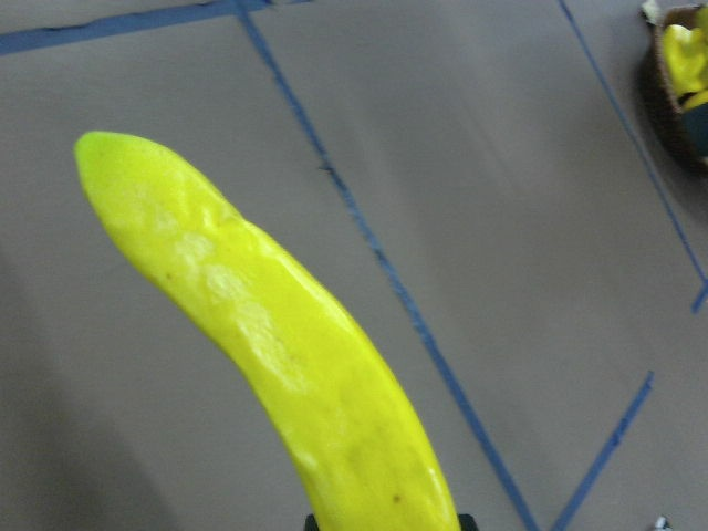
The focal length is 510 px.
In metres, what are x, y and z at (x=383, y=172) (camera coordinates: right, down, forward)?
(0.022, -0.072, 0.386)

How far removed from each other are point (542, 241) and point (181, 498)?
1.254 feet

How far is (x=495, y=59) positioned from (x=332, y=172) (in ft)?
0.885

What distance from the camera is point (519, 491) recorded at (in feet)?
1.260

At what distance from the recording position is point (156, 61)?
298 millimetres

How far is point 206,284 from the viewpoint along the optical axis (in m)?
0.139

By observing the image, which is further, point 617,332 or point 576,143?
point 576,143

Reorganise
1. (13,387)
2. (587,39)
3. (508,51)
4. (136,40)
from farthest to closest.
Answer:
(587,39) > (508,51) > (136,40) > (13,387)

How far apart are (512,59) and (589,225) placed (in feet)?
0.634

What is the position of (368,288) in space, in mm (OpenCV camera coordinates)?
(10, 13, 350)

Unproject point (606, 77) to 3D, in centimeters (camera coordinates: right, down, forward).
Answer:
(32.6, -24.6, 66.4)

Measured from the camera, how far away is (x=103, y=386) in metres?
0.240

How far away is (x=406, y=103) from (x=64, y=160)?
0.865ft

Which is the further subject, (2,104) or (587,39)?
(587,39)

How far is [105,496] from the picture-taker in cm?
23.0

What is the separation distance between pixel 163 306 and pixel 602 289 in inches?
17.38

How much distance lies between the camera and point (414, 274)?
1.243 feet

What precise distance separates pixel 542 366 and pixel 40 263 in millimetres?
377

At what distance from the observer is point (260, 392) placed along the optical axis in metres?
0.138

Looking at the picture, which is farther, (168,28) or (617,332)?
(617,332)

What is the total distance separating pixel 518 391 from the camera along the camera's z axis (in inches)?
16.26

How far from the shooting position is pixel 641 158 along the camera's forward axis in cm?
66.2

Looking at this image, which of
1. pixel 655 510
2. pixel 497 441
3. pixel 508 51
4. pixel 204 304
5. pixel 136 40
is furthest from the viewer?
pixel 508 51
